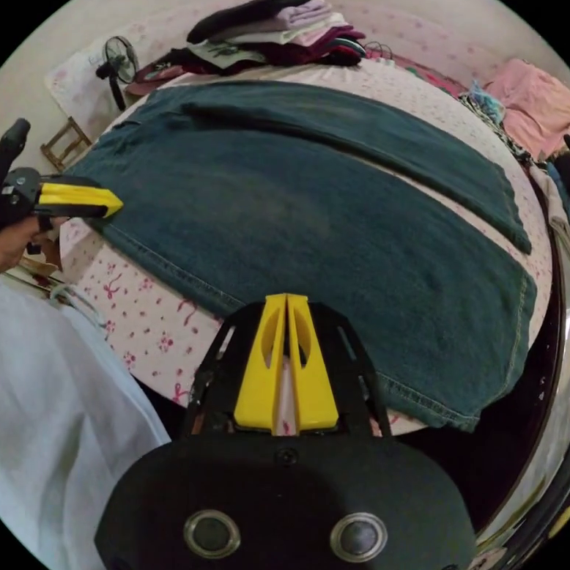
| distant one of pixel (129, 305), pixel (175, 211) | Pixel (175, 211). |
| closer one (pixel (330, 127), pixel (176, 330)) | Pixel (176, 330). |
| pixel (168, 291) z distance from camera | 23 centimeters. |
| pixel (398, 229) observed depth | 25 centimeters. |
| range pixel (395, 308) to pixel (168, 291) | 28 centimeters. |
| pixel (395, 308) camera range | 22 centimeters. |
